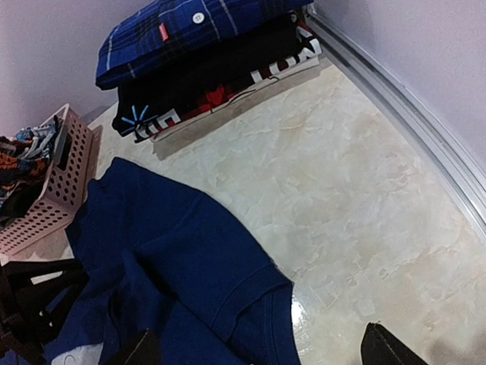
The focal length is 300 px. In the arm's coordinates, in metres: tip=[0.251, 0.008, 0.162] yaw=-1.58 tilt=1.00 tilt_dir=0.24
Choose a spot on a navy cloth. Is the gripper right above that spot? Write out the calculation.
Navy cloth: pixel (174, 266)
Where the gripper would land: (331, 342)
Error right in the image ≈ -0.156 m
Error up in the image ≈ 0.083 m
Image right, in the arm's axes = (cos(yaw), sin(yaw)) = (cos(-1.58), sin(-1.58)) = (-0.009, -1.000)
Image up, in the arm's axes = (-sin(yaw), cos(yaw)) = (1.000, -0.009)
Move = error right × image right + error up × image up = -0.156 × (-0.009, -1.000) + 0.083 × (1.000, -0.009) = (0.084, 0.155) m
Target = tip + move = (0.251, 0.008) + (0.084, 0.155) = (0.335, 0.163) m
Distance to move = √(0.084² + 0.155²) = 0.176 m
Lined up (within 0.02 m)? 0.176 ≥ 0.02, so no
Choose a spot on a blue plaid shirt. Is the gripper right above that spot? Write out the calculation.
Blue plaid shirt: pixel (202, 13)
Where the gripper would land: (331, 342)
Error right in the image ≈ -0.071 m
Error up in the image ≈ 0.312 m
Image right, in the arm's axes = (cos(yaw), sin(yaw)) = (cos(-1.58), sin(-1.58)) = (-0.009, -1.000)
Image up, in the arm's axes = (-sin(yaw), cos(yaw)) = (1.000, -0.009)
Move = error right × image right + error up × image up = -0.071 × (-0.009, -1.000) + 0.312 × (1.000, -0.009) = (0.313, 0.068) m
Target = tip + move = (0.251, 0.008) + (0.313, 0.068) = (0.564, 0.076) m
Distance to move = √(0.313² + 0.068²) = 0.320 m
Lined up (within 0.02 m)? 0.320 ≥ 0.02, so no
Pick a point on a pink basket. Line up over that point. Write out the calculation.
Pink basket: pixel (61, 197)
Where the gripper would land: (331, 342)
Error right in the image ≈ -0.358 m
Error up in the image ≈ 0.187 m
Image right, in the arm's axes = (cos(yaw), sin(yaw)) = (cos(-1.58), sin(-1.58)) = (-0.009, -1.000)
Image up, in the arm's axes = (-sin(yaw), cos(yaw)) = (1.000, -0.009)
Move = error right × image right + error up × image up = -0.358 × (-0.009, -1.000) + 0.187 × (1.000, -0.009) = (0.190, 0.356) m
Target = tip + move = (0.251, 0.008) + (0.190, 0.356) = (0.441, 0.364) m
Distance to move = √(0.190² + 0.356²) = 0.404 m
Lined up already (within 0.02 m)? 0.404 ≥ 0.02, so no
